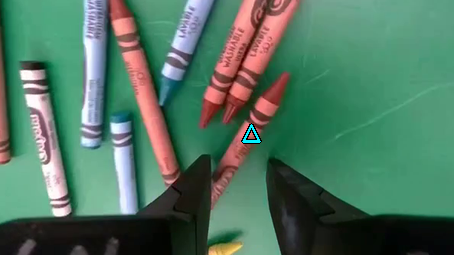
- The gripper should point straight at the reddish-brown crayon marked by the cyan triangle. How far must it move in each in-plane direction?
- 0.003 m right, then 0.018 m up
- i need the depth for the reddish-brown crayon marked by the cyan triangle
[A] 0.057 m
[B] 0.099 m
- B
